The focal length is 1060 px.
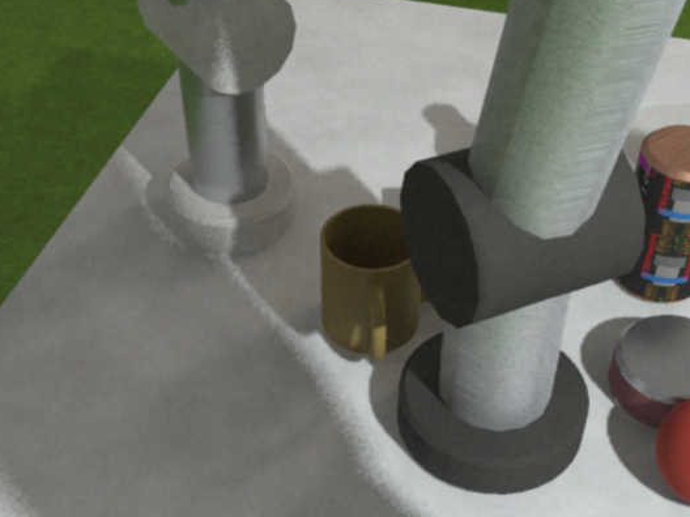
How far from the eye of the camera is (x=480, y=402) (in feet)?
2.114

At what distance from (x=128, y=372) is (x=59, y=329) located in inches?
2.76

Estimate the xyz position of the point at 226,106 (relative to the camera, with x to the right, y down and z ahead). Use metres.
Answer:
(-0.085, -0.109, 0.765)

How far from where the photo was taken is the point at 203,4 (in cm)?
69.8

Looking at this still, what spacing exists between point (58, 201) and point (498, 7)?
1171 millimetres

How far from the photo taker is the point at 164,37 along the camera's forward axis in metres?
0.744

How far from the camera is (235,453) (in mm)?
688

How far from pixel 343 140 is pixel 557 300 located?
39.5cm

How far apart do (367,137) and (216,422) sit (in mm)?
343

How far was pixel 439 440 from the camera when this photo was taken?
2.139 feet

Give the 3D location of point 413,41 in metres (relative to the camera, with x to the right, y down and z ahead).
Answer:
(0.070, -0.220, 1.077)

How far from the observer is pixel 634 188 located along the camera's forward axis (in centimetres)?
56.1

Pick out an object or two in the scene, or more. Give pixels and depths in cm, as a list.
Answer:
- mug (367, 289): 71.1 cm
- can (671, 366): 69.8 cm

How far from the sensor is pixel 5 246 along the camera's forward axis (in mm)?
1892

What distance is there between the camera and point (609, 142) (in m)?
0.494
